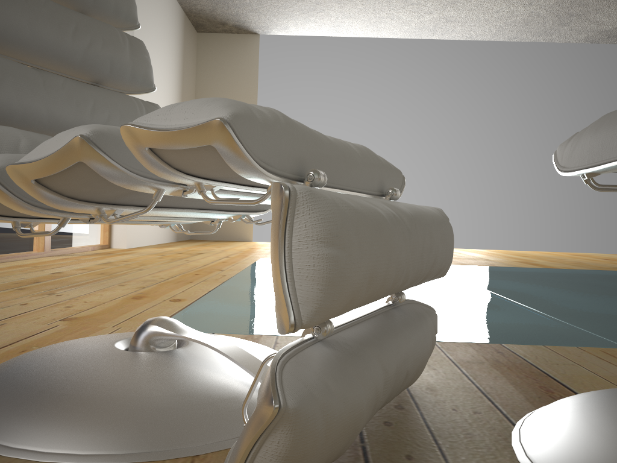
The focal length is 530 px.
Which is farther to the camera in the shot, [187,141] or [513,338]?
[513,338]

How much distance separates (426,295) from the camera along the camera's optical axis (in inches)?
80.3

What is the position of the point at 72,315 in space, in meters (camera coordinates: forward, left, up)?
(1.40, 0.62, -0.26)

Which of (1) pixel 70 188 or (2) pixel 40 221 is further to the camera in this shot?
(2) pixel 40 221

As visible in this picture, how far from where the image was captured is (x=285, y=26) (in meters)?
6.04

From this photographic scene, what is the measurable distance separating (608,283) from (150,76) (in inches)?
99.9

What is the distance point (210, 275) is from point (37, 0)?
1.69 meters

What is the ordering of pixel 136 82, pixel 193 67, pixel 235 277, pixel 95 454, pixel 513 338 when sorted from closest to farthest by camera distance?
1. pixel 95 454
2. pixel 136 82
3. pixel 513 338
4. pixel 235 277
5. pixel 193 67

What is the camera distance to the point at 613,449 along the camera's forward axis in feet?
1.82

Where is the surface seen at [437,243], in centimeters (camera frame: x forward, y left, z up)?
(73, -18, -4)

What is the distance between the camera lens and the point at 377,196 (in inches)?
31.8

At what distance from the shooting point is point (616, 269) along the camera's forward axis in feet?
12.4

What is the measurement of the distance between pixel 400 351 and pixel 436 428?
0.38ft

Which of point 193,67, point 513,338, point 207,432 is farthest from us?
point 193,67

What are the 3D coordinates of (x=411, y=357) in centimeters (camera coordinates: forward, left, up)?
(73, -14, -19)

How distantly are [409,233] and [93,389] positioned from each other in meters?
0.44

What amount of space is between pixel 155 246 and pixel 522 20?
437 cm

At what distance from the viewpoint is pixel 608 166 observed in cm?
66

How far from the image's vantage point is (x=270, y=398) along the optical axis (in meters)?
0.43

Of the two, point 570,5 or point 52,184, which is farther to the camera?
point 570,5

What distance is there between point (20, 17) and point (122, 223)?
38 cm

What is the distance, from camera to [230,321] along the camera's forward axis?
1388mm

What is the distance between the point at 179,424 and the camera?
2.06 ft
